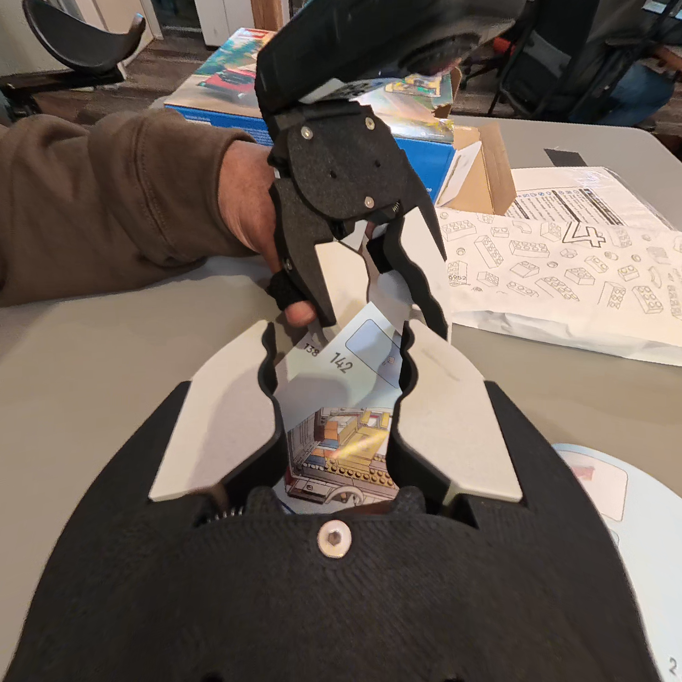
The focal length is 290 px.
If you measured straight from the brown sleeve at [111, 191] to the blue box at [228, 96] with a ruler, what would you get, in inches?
around 6.5 inches
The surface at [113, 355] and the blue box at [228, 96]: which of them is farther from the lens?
the blue box at [228, 96]
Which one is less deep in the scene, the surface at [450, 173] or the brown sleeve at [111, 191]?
the brown sleeve at [111, 191]
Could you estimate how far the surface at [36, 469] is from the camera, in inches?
around 6.8 inches
